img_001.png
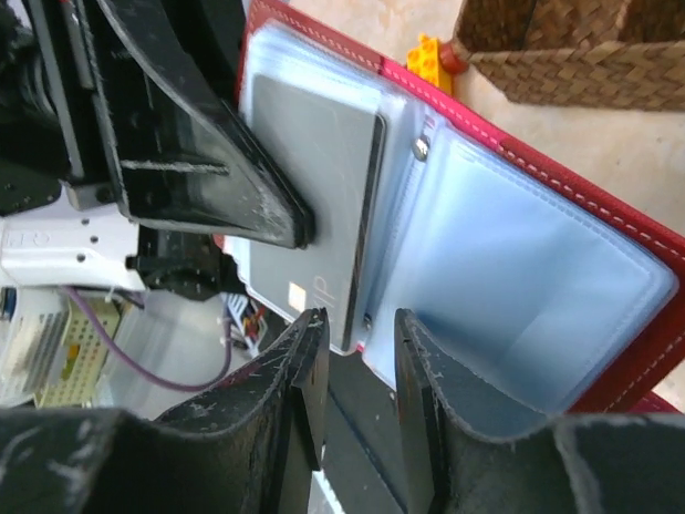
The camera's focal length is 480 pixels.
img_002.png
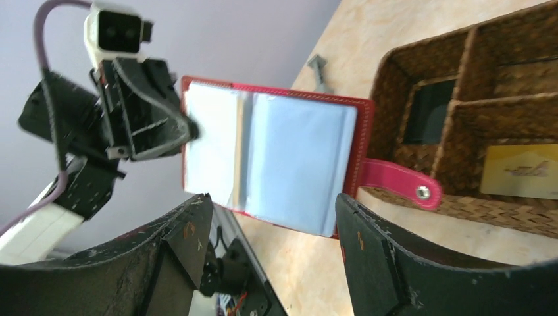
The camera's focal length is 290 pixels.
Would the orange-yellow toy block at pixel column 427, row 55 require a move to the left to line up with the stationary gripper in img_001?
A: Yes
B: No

A: Yes

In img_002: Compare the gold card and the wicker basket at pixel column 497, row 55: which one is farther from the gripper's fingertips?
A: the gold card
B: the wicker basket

B: the wicker basket

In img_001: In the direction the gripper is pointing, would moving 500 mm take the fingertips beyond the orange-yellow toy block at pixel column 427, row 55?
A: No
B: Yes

B: Yes

